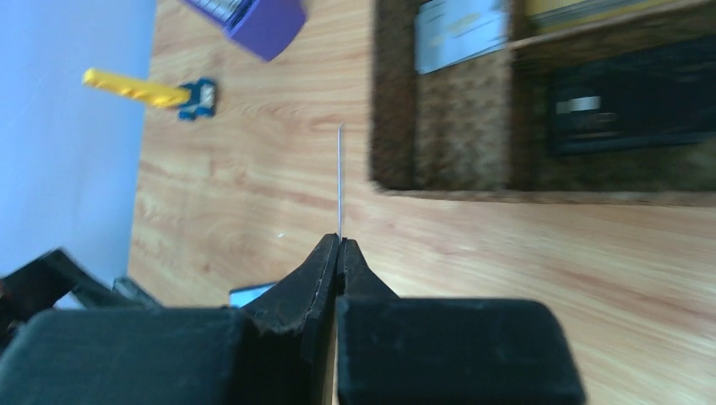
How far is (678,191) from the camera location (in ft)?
0.75

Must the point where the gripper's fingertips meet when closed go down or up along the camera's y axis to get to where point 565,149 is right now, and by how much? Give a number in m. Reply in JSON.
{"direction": "up", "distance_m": 0.054}

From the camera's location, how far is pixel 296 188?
0.47 m

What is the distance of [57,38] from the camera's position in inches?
27.91

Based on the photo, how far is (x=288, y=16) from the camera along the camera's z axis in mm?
454

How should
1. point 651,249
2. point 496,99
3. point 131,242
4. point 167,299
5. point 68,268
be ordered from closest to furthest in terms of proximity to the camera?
point 651,249, point 496,99, point 68,268, point 167,299, point 131,242

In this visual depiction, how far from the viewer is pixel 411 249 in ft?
1.16

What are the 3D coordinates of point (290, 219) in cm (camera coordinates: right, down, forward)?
(-8.3, 2.5, 47.0)

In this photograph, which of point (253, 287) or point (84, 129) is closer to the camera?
point (253, 287)

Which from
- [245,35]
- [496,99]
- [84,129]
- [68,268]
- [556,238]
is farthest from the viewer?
[84,129]

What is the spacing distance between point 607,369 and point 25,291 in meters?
0.53

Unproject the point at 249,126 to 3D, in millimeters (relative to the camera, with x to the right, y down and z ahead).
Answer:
(-156, -111, 538)

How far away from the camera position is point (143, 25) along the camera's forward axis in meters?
0.81

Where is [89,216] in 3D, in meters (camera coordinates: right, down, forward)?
(-0.582, 0.035, 0.790)

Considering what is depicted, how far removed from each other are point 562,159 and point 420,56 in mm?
161

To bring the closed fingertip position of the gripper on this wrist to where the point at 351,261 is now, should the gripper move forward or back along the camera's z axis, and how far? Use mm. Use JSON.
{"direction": "back", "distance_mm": 35}

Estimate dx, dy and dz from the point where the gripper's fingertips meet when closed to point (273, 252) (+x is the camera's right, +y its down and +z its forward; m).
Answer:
(-0.104, 0.052, 0.340)

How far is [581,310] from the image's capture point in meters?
0.26

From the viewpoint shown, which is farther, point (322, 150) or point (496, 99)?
point (322, 150)

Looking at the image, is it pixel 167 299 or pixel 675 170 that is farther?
pixel 167 299

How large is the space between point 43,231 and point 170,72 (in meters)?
0.42

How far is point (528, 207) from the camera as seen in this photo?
0.29 meters

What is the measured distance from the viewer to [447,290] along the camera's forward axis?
1.076ft

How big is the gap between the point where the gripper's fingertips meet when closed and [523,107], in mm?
184

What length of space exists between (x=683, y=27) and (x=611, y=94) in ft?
0.15

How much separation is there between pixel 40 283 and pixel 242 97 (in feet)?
1.12

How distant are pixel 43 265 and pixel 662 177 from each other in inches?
22.14
